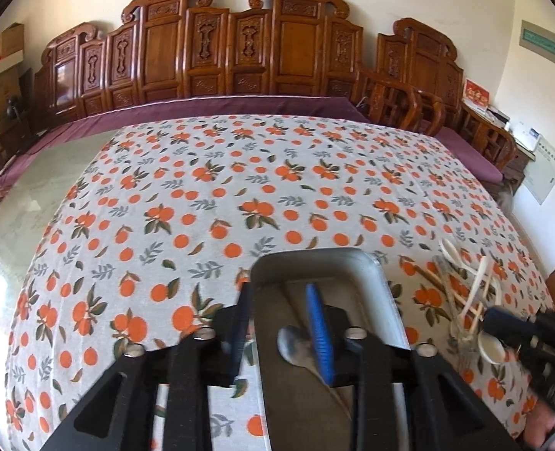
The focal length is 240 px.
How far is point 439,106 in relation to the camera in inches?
25.17

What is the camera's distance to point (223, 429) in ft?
0.458

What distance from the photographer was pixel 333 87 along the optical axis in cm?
107.2

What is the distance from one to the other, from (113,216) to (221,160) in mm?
210

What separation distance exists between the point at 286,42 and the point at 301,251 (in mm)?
1177

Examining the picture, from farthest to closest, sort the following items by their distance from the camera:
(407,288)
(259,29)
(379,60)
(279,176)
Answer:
(379,60), (259,29), (279,176), (407,288)

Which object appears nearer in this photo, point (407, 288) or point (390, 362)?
point (390, 362)

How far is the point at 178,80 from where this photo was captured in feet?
3.162

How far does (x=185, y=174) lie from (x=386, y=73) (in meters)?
1.278

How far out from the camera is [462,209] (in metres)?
0.376

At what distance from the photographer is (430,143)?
1.939 feet

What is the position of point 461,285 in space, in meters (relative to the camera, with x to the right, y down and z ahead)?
(0.262, 0.084, 0.254)

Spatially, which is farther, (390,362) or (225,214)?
(225,214)

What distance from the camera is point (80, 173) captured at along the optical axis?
36.4cm

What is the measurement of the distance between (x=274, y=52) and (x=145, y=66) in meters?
0.679

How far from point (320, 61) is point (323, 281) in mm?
1176

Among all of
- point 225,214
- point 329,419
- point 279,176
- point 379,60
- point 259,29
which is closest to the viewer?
point 329,419

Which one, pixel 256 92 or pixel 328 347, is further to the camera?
pixel 256 92

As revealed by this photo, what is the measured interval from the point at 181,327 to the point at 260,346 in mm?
81

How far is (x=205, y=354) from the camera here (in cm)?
7.2

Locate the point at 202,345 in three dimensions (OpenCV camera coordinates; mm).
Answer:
(-27, 42, 73)

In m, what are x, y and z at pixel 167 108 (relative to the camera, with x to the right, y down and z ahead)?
(-0.501, -0.534, 0.898)

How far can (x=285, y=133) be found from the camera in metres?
0.496
